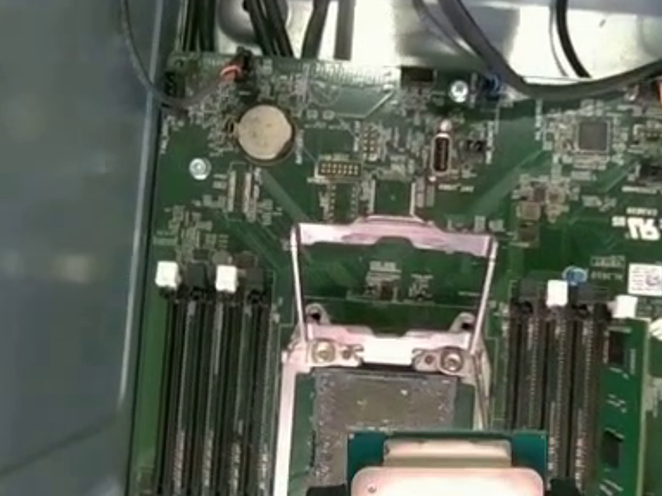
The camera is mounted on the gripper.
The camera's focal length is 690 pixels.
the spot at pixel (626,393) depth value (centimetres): 22.1
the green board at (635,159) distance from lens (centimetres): 24.7
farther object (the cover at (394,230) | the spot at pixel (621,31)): spot at pixel (621,31)
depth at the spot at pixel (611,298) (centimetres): 24.3
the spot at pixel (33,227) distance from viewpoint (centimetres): 18.6
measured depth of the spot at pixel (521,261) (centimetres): 24.9
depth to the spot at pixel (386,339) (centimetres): 24.7
